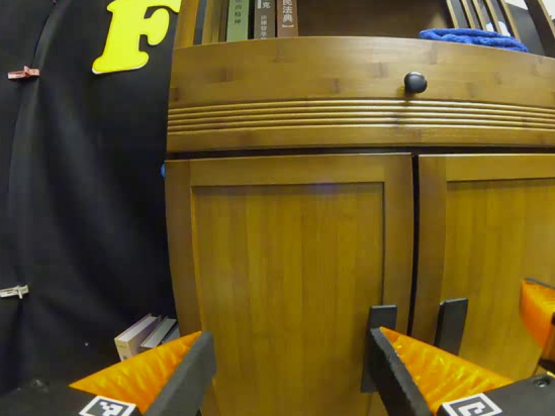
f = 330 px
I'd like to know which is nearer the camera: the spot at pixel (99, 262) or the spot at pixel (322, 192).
Closer: the spot at pixel (322, 192)
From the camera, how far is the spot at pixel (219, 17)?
Roughly 512 millimetres.
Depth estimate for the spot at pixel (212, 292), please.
It's roughly 359 millimetres from the lens.
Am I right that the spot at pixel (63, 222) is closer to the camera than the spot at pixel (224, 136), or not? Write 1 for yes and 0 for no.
0
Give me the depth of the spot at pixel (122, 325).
The spot at pixel (122, 325) sits about 811 millimetres away.
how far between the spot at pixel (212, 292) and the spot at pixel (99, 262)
Around 606 millimetres, point to point.
